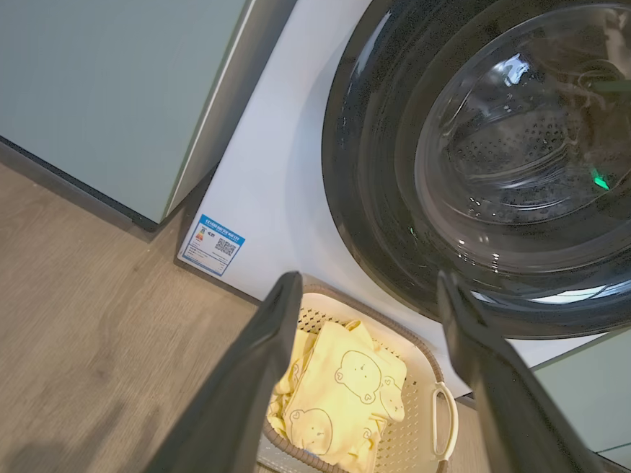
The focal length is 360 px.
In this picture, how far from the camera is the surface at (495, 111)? 33.7 cm.
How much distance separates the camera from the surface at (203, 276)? 62.7 cm.
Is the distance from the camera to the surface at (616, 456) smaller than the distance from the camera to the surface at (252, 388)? No.
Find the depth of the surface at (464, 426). 68.1 cm.
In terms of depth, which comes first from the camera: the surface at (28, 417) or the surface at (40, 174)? The surface at (28, 417).
